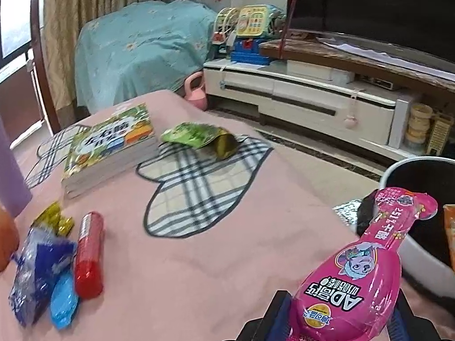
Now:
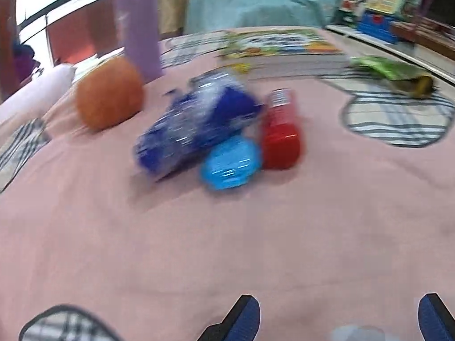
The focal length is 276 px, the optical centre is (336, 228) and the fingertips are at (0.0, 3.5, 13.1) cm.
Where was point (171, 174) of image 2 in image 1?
[38, 317]
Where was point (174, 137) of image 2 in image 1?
[20, 298]
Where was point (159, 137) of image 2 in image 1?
[16, 298]
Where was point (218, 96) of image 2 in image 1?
[34, 256]
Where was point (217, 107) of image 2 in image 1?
[35, 266]
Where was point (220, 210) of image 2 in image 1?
out of view
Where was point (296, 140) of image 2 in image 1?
[90, 275]
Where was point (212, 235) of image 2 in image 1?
out of view
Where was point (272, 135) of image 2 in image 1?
[77, 274]
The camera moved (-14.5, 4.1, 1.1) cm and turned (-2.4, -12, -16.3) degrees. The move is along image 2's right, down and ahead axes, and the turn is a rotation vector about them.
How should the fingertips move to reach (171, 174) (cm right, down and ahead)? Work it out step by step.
Match in image 1: (38, 317)
Lens distortion: too large to triangulate
Estimated depth ≈ 18.5 cm
Right of the camera ≈ -12.9 cm
Down from the camera ≈ -4.2 cm
Offset = (right, down, depth) - fingertips = (-12.9, -4.2, 18.5) - (0.0, 3.5, 13.1) = (-12.9, -7.7, 5.4) cm
If I closed now, would that point be between the fingertips? no
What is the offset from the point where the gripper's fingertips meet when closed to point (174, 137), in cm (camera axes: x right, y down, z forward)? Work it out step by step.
Match in image 1: (20, 298)
Lens distortion: large, but it has little effect on this depth
Corrected for the turn = (20, 298) rotated by (2.4, 12, 16.3) degrees = (126, 207)
Shift in y = 207 - 137 = 70 px
Pixels from centre = 207 - 228 = -21 px
Depth = (focal length × move down - pixels from centre × move ahead) / shift = (276 × 4.1 - (-21) × 1.1) / 70 = (1131.6 - (-23.1)) / 70 = 1154.7 / 70 = 16.5 cm
Right of the camera ≈ -11.7 cm
Down from the camera ≈ -6.5 cm
Offset = (right, down, depth) - fingertips = (-11.7, -6.5, 16.5) - (0.0, 3.5, 13.1) = (-11.7, -10.0, 3.4) cm
If I closed now, would that point be between the fingertips? no
